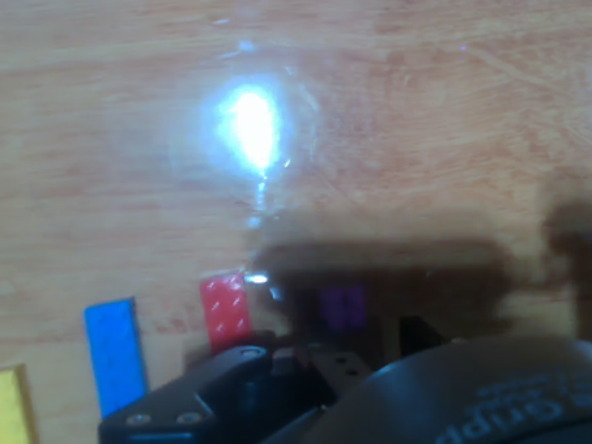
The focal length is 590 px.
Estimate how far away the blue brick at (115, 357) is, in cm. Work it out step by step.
Physical span ≈ 1.8 cm
Endpoints: (91, 362), (140, 354)
Span in pixels = √((140 − 91)² + (362 − 354)²) = 50 px
Distance = focal length × physical span / span in pixels = 590 × 1.8 / 50 = 21.2 cm
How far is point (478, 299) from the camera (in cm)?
22.7
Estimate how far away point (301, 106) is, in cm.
22.4
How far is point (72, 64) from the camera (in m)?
0.22
